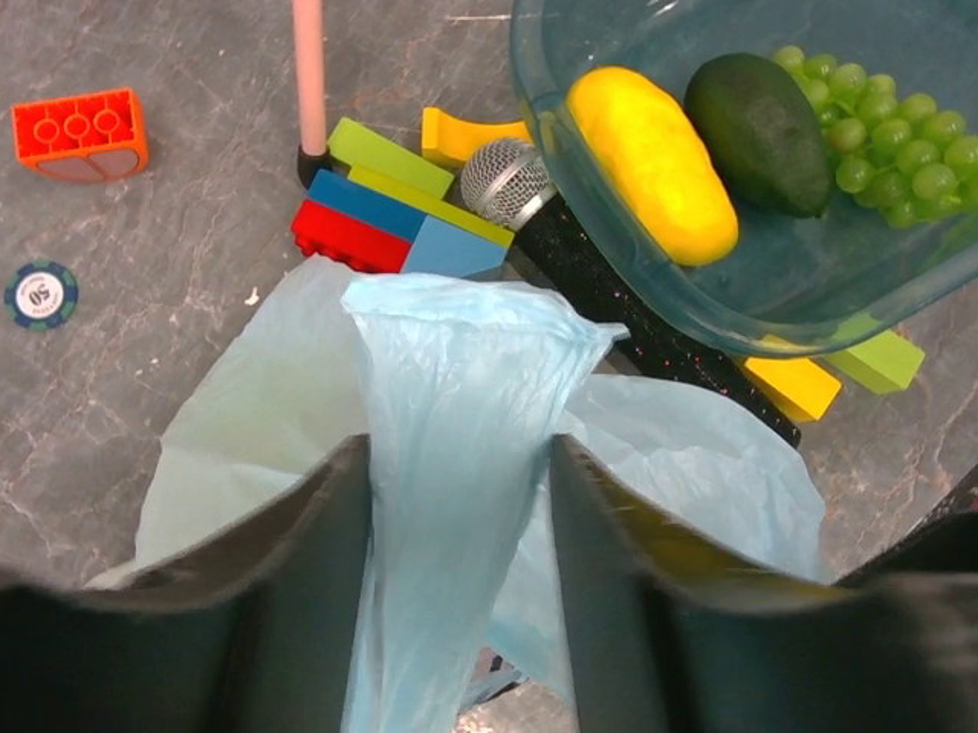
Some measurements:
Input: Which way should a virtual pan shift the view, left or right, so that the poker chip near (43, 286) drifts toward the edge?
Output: right
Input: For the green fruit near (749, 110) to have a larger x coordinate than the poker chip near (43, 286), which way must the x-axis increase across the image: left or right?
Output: right
